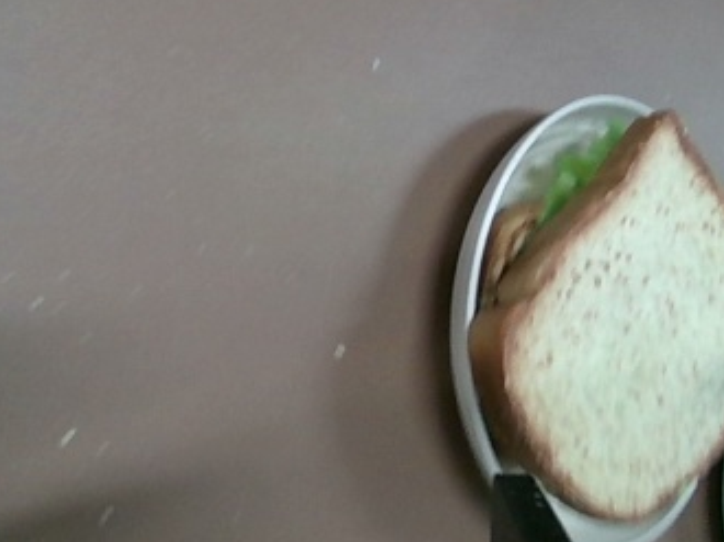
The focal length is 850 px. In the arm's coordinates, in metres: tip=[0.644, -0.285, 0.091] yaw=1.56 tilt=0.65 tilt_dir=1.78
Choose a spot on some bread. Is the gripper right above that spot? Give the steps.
Bread: pixel (632, 334)
Going straight down, the gripper lands at: (54, 400)
Gap right in the image ≈ 0.215 m
Gap up in the image ≈ 0.002 m
Image right, in the arm's axes = (cos(yaw), sin(yaw)) = (cos(1.56), sin(1.56)) = (0.011, 1.000)
Image up, in the arm's axes = (-sin(yaw), cos(yaw)) = (-1.000, 0.011)
Move = gap right × image right + gap up × image up = 0.215 × (0.011, 1.000) + 0.002 × (-1.000, 0.011) = (0.000, 0.215) m
New position = tip + move = (0.644, -0.285) + (0.000, 0.215) = (0.644, -0.070) m
Distance to move = √(0.000² + 0.215²) = 0.215 m
Lined up (within 0.02 m)? 0.215 ≥ 0.02, so no
